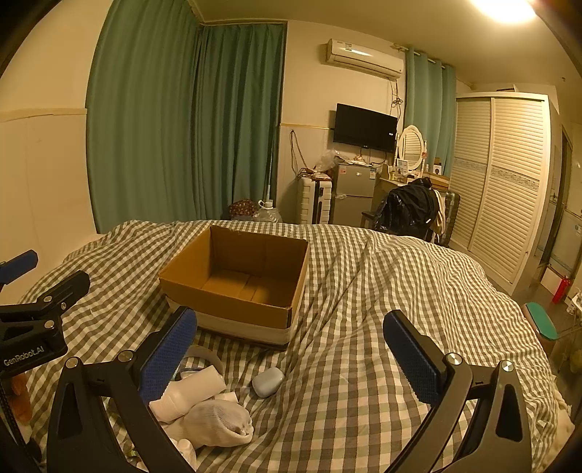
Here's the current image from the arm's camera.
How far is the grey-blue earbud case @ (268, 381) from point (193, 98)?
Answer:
About 247.9 cm, straight-line.
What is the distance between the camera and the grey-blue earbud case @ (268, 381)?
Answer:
Approximately 26.6 cm.
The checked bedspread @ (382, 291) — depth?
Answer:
37.1 cm.
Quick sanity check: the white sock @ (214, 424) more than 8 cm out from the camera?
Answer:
Yep.
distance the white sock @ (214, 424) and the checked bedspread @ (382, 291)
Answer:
Roughly 33.2 cm.
